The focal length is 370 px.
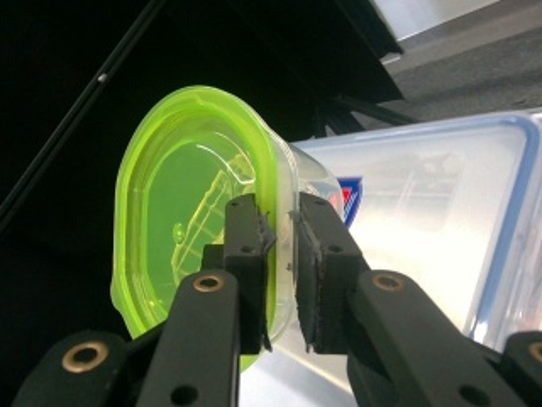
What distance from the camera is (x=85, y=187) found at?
1.10 m

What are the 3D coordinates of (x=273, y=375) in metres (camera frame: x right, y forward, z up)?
(0.003, 0.525, -0.245)

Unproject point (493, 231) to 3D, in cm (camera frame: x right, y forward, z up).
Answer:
(8.6, 14.8, -1.1)

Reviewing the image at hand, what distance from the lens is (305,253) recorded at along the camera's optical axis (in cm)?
9.0

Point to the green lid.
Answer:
[182,195]

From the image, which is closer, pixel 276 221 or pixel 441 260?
pixel 276 221

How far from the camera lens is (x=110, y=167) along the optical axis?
3.775 feet

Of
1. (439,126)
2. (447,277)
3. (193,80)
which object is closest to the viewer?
(447,277)

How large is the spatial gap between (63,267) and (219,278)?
3.964 ft

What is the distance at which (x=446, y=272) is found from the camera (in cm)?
15.1

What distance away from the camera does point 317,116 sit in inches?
64.65

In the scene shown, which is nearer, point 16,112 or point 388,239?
point 388,239

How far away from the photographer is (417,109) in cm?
160.1

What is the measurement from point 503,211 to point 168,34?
4.183 feet

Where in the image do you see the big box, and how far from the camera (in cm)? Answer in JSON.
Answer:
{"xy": [434, 221], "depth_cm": 16.7}

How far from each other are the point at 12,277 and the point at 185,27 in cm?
95.6

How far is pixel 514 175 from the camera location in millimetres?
156

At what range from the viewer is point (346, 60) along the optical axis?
4.984ft

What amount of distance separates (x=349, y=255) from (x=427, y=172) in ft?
0.41
